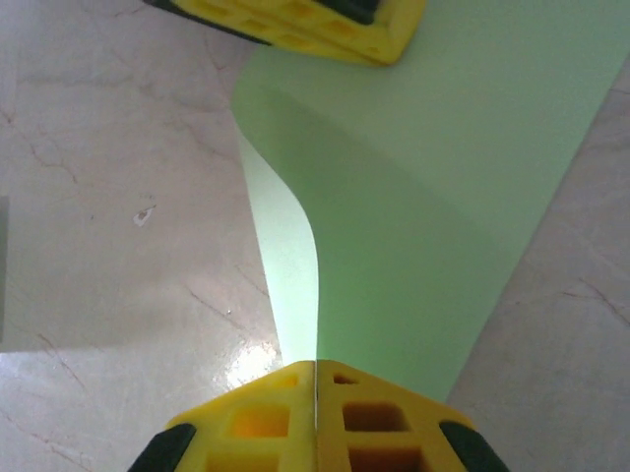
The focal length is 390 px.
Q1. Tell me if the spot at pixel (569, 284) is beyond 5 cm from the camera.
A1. yes

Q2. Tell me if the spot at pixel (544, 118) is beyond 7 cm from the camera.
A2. yes

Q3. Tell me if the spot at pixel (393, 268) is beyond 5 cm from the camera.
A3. yes

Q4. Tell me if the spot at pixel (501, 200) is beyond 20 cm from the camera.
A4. no

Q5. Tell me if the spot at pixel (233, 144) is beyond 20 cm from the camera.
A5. no

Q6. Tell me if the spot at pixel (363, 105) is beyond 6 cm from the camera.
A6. yes

